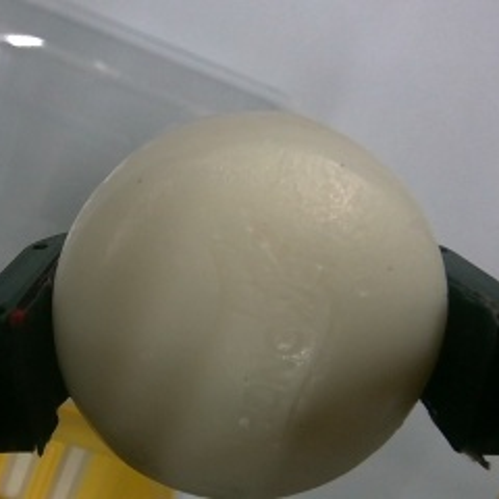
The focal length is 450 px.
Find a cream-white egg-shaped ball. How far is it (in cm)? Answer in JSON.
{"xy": [250, 306], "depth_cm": 7.0}
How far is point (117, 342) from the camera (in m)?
0.074
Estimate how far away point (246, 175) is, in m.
0.068
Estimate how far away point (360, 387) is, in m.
0.074
